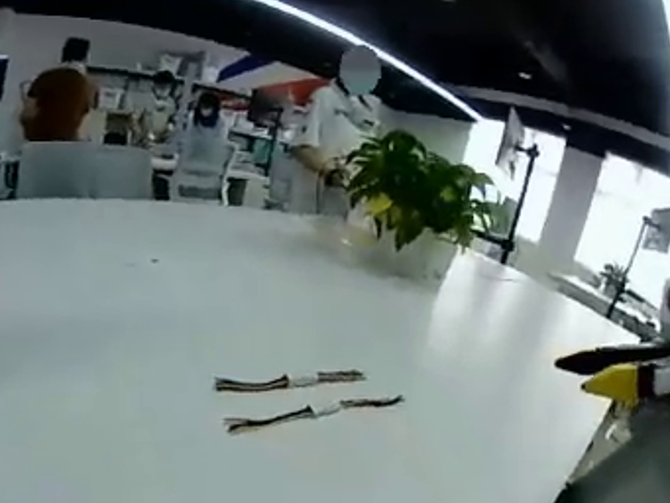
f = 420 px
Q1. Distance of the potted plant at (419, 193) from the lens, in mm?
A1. Roughly 895 mm from the viewpoint.

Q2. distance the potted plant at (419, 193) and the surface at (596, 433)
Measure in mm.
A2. Around 603 mm.

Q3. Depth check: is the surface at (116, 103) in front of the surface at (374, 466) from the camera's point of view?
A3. No.

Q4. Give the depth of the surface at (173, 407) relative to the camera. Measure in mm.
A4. Somewhere near 279 mm.

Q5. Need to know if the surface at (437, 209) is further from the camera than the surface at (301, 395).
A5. Yes.

